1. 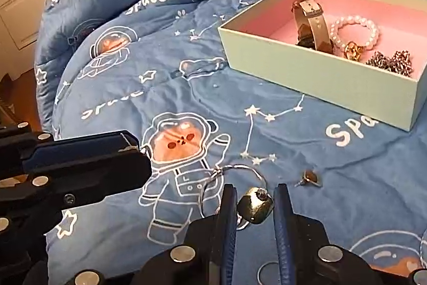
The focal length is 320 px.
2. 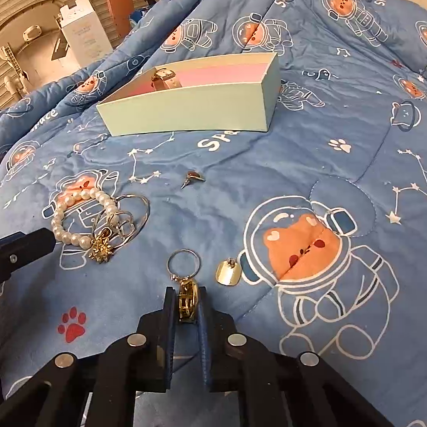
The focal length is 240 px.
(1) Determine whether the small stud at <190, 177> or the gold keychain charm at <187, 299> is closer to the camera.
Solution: The gold keychain charm
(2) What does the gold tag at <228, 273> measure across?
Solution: 0.014 m
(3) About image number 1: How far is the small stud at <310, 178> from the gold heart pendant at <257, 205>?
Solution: 0.099 m
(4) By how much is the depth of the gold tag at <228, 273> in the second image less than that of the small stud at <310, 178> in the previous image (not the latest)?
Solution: 0.083 m
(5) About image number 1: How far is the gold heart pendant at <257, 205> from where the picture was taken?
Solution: 0.119 m
